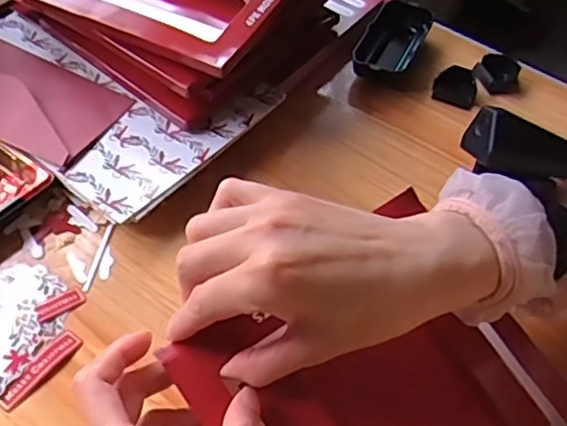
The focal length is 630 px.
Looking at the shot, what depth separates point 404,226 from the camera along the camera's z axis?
31.4 centimetres

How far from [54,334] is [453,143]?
347mm

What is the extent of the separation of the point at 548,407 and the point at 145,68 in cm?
36.7

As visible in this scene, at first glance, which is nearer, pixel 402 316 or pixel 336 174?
pixel 402 316

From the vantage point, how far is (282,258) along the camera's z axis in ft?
0.908

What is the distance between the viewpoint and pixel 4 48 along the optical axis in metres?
0.552

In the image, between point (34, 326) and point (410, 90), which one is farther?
point (410, 90)

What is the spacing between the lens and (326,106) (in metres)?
0.562

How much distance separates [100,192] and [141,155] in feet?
0.147

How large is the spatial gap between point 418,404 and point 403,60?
37.0 cm

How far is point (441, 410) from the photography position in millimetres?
345

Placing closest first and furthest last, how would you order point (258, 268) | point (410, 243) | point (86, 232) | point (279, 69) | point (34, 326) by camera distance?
point (258, 268), point (410, 243), point (34, 326), point (86, 232), point (279, 69)

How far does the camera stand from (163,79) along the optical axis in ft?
1.578

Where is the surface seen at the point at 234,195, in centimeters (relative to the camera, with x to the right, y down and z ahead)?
(-2.6, -0.9, 33.0)

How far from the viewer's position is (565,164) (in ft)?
1.138

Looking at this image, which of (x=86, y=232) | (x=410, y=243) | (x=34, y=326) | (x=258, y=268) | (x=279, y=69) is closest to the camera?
(x=258, y=268)

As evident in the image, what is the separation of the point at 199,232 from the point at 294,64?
0.301m

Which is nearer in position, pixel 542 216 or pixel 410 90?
pixel 542 216

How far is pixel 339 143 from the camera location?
0.535 m

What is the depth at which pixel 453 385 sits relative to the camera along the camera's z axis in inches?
13.79

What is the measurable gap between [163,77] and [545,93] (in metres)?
0.352

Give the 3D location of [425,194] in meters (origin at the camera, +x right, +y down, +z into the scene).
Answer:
(0.114, -0.015, 0.497)

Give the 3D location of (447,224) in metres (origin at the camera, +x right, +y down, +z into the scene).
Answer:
(0.084, 0.006, 0.318)
